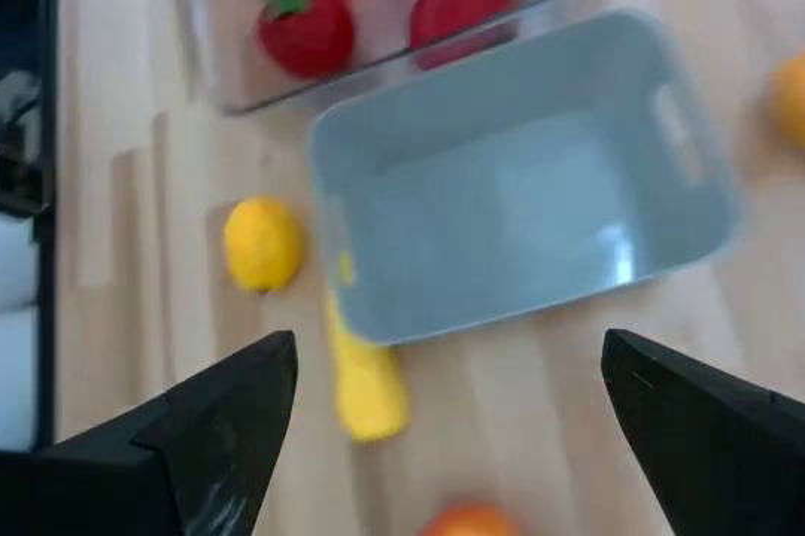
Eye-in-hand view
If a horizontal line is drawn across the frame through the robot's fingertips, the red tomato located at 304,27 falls above it.
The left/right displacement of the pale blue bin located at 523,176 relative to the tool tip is 6.8cm to the right.
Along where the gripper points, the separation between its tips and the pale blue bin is 22.4cm.
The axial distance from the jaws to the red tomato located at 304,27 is 25.5cm.
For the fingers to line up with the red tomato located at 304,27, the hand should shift 7.6cm to the left.
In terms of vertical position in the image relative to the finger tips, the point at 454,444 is further down.
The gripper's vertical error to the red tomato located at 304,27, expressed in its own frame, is 9.7cm up.
